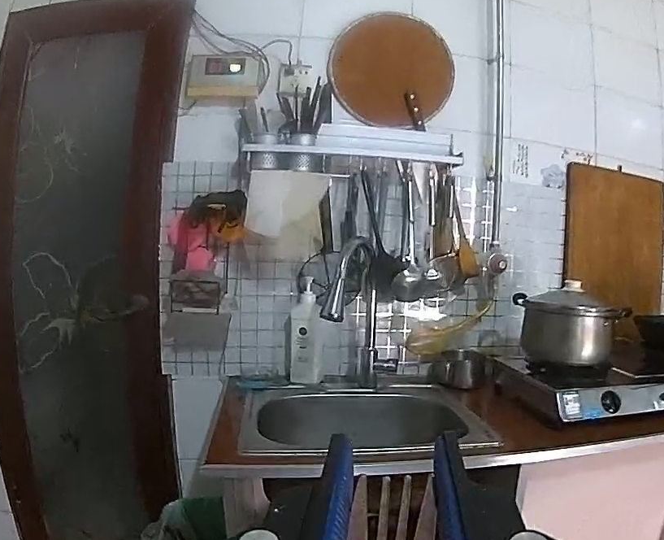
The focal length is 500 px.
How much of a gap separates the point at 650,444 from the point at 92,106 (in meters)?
1.79

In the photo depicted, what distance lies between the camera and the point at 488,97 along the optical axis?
1442 millimetres

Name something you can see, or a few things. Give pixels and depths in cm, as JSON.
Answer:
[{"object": "metal slotted spatula", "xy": [389, 524], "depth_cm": 97.0}, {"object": "steel sink", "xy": [366, 419], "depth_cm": 109.2}, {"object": "lidded pot", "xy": [566, 325], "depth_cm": 107.7}, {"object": "gas stove", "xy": [619, 390], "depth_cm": 99.1}]

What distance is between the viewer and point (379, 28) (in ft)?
4.51

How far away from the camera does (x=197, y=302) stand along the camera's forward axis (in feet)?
4.04

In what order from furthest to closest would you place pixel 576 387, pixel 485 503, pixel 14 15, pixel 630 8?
pixel 630 8 → pixel 14 15 → pixel 576 387 → pixel 485 503

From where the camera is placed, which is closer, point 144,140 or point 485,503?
point 485,503

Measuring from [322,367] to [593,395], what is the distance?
2.355ft

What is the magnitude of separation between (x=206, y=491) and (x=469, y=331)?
937mm

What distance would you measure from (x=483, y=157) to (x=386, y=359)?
67.0 cm

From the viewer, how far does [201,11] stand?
133.9 centimetres

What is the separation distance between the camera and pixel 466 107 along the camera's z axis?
143.4cm

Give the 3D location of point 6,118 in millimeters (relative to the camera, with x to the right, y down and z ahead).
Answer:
(-1040, -503, 1299)

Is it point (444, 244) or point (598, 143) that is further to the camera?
point (598, 143)

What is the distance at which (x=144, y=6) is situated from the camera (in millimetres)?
1322

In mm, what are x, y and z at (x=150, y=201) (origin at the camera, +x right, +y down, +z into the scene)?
(-517, -202, 1362)

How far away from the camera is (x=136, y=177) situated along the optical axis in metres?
1.36

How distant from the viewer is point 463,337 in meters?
1.42
